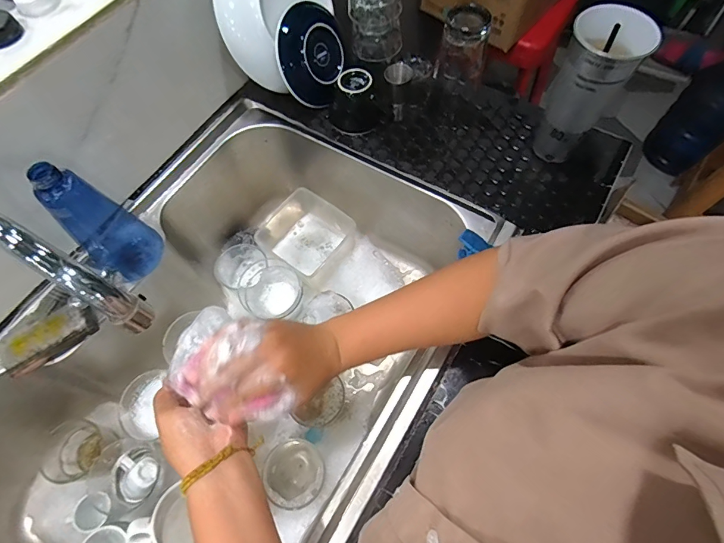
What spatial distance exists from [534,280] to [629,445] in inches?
5.87

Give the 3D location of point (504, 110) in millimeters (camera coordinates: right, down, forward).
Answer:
(221, -250, 633)

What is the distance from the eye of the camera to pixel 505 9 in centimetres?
95.5

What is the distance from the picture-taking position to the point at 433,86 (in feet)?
2.08

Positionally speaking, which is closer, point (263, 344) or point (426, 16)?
point (263, 344)

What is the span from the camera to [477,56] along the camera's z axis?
566mm

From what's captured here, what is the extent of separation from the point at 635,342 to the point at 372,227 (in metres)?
0.56

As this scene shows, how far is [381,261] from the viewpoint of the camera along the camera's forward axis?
0.77 meters

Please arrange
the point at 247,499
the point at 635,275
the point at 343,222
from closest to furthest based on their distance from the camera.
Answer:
the point at 635,275, the point at 247,499, the point at 343,222

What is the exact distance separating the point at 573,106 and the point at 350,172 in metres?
0.33

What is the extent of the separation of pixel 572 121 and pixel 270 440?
634 mm

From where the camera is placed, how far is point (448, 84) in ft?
2.06

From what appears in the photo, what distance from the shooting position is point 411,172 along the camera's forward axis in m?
0.59

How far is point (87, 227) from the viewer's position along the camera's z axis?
0.46 meters

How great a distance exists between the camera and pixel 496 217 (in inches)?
22.25

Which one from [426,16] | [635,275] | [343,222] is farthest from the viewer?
[426,16]

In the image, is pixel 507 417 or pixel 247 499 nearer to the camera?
pixel 507 417

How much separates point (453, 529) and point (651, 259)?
8.27 inches

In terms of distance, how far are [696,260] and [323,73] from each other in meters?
0.55

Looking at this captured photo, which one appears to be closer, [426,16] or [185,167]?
[185,167]

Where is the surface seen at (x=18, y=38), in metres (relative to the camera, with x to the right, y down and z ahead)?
(-0.371, -0.251, 0.440)

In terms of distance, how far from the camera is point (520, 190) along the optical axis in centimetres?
57.3

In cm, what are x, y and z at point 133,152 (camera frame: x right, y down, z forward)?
(-31.2, -16.3, 55.8)
